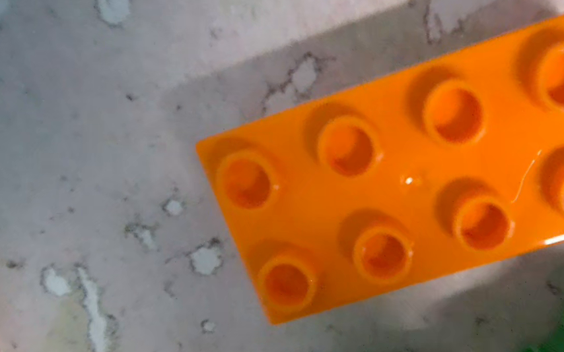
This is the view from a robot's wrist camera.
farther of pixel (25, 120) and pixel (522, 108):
pixel (25, 120)
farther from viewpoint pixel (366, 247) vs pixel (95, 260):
pixel (95, 260)
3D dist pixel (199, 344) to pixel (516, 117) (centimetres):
8.3
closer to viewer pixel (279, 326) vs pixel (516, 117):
pixel (516, 117)
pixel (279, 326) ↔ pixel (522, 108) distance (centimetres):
6.8
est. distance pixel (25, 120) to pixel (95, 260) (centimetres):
2.9
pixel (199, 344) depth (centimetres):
10.7
